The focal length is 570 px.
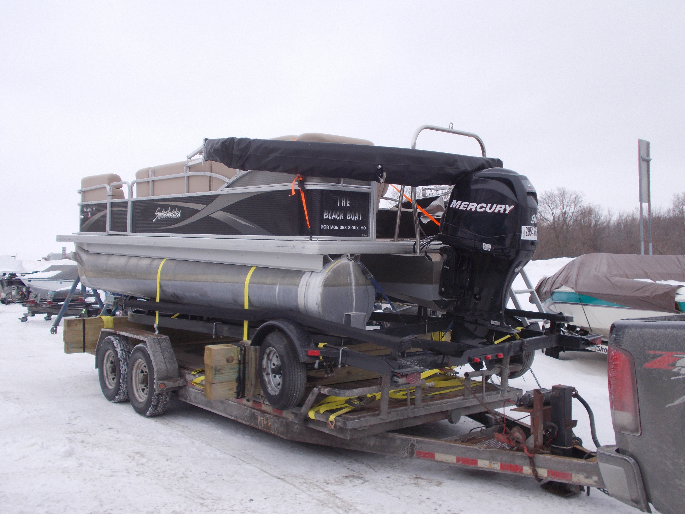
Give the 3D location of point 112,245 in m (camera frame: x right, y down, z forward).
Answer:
(-3.17, -0.16, 7.84)

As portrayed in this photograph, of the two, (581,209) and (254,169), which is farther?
(581,209)

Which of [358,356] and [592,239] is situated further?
[592,239]

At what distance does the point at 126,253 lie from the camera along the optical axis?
751 cm

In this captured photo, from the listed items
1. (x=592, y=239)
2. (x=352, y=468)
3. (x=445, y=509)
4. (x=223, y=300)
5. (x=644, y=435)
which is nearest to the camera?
(x=644, y=435)

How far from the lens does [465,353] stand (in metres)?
4.49

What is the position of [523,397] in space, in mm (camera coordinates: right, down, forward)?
(1437, 1113, 4523)

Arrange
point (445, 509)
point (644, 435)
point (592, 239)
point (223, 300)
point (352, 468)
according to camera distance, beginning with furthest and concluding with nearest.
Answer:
1. point (592, 239)
2. point (223, 300)
3. point (352, 468)
4. point (445, 509)
5. point (644, 435)

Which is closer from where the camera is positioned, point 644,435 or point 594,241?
point 644,435

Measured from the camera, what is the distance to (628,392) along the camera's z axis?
2.86 meters

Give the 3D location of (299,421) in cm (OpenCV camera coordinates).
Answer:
(-36, 139, 480)

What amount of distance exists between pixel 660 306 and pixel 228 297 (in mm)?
6624

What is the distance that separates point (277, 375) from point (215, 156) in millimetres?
2037

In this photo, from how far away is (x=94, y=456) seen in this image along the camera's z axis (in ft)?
16.3

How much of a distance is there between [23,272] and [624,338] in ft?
70.5

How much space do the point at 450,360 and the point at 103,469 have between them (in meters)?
2.97

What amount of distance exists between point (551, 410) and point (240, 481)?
2438 millimetres

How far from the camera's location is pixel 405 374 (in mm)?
4160

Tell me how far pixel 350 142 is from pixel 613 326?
3.17 meters

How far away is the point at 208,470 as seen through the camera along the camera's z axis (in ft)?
15.5

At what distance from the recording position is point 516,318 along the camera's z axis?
5734 mm

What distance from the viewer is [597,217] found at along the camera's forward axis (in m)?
33.6

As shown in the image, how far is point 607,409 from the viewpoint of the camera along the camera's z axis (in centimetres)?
645
